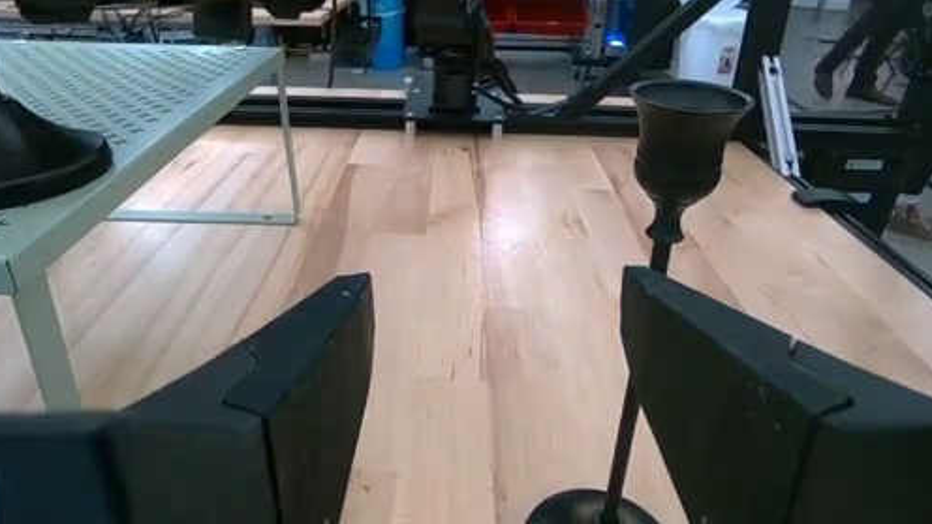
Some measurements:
(1) lateral delta fingertips to the black holder at pixel (x=14, y=158)
Solution: Roughly 16.4 cm left for the black holder at pixel (x=14, y=158).
(2) How much more must the gripper move forward for its fingers to be level with the black holder at pixel (x=14, y=158)?
Solution: About 10.9 cm along the axis.
